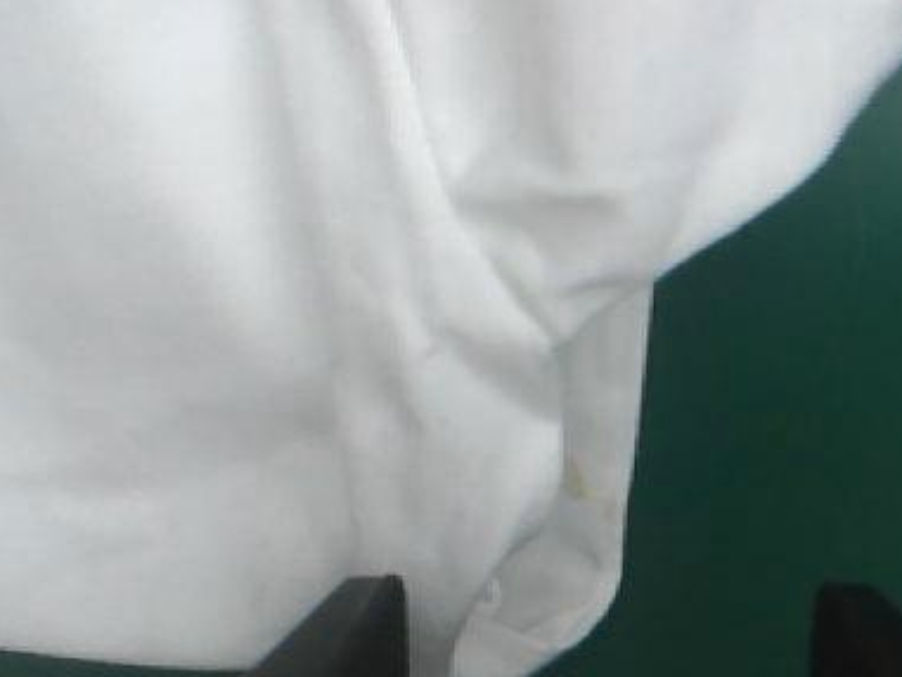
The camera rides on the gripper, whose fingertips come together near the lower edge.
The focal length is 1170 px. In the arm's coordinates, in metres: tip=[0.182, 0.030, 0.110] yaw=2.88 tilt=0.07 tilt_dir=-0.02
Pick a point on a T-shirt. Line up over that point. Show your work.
T-shirt: pixel (529, 611)
Where the gripper would land: (621, 510)
Offset right in the image: about -0.011 m
Offset up in the image: about -0.012 m
Image right, in the arm's axes = (cos(yaw), sin(yaw)) = (cos(2.88), sin(2.88)) = (-0.966, 0.259)
Image up, in the arm's axes = (-sin(yaw), cos(yaw)) = (-0.259, -0.966)
Move = offset right * image right + offset up * image up = -0.011 * (-0.966, 0.259) + (-0.012) * (-0.259, -0.966) = (0.014, 0.009) m
Target = tip + move = (0.182, 0.030) + (0.014, 0.009) = (0.196, 0.039) m
Distance to move = sqrt(0.014^2 + 0.009^2) = 0.017 m
Lined up already (within 0.02 m)? 0.017 < 0.02, so yes
